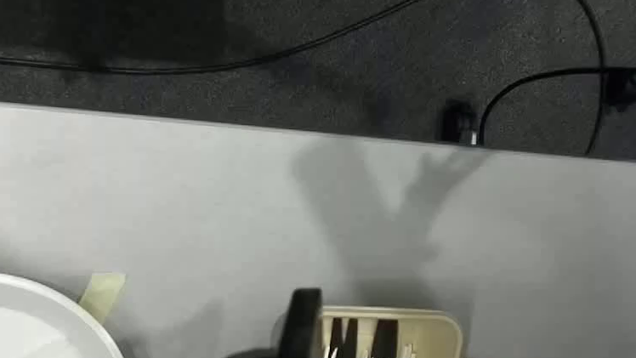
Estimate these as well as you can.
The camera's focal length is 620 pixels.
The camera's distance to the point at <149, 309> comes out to fifty-two centimetres.
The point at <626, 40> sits one hundred thirty-eight centimetres from the camera.
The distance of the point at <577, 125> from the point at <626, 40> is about twenty-one centimetres.
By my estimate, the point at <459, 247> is fifty-six centimetres from the camera.
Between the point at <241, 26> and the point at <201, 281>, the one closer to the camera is the point at <201, 281>.
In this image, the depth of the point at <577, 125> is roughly one hundred forty centimetres.
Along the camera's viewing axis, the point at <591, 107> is one hundred thirty-nine centimetres out.
